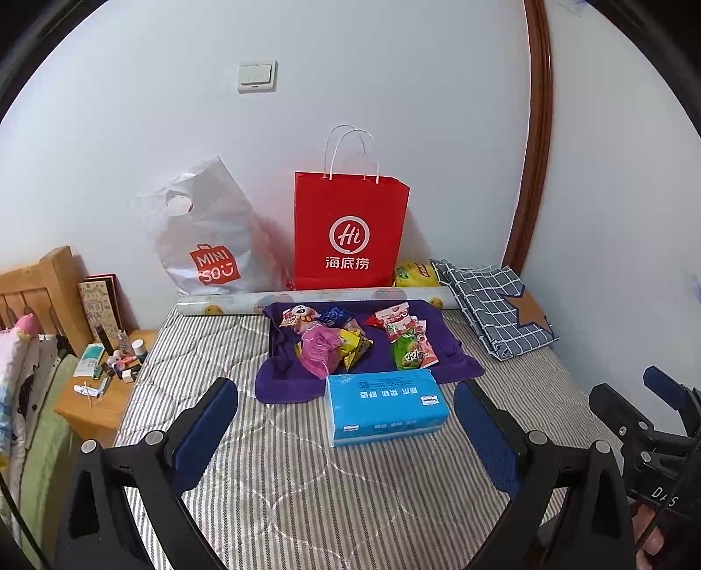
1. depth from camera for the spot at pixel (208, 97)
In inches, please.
17 in, roughly.
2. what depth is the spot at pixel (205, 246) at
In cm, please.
Estimated at 46 cm.
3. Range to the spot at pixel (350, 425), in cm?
It's about 29 cm away.
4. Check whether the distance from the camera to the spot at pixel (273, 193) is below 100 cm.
Yes.
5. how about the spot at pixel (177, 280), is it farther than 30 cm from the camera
Yes.
